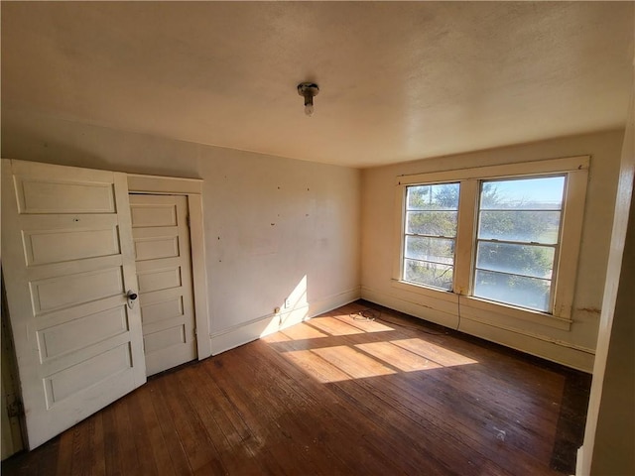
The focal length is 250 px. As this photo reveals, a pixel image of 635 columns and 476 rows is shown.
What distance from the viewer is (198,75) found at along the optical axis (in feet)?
4.53

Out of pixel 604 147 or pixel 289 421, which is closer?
pixel 289 421

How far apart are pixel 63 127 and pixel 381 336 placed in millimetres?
3915

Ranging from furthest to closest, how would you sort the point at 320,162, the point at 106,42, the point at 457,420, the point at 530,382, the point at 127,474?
the point at 320,162 > the point at 530,382 > the point at 457,420 > the point at 127,474 > the point at 106,42

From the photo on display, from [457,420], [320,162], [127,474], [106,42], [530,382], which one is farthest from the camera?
[320,162]

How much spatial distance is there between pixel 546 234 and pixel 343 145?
2465 millimetres

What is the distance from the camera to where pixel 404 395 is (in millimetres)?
2320

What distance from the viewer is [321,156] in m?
3.48

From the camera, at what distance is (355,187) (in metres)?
4.52

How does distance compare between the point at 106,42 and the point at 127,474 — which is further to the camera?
the point at 127,474

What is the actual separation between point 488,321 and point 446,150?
2.26 m

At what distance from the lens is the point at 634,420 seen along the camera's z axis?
781 mm

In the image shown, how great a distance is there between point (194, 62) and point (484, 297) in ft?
12.6

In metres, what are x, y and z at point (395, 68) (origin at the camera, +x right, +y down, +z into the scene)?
(0.41, -0.89, 1.32)

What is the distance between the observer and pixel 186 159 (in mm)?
2662

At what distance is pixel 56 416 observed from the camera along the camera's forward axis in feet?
6.19

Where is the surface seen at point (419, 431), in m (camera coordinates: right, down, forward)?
(0.79, 1.50, 1.94)

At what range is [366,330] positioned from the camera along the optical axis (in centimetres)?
356

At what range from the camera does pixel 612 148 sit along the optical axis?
2.35 m

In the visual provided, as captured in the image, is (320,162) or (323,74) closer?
(323,74)

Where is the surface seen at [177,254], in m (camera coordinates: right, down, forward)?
(-1.49, 0.17, 2.65)

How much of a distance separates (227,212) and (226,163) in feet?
1.90

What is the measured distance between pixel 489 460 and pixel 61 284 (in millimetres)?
3342
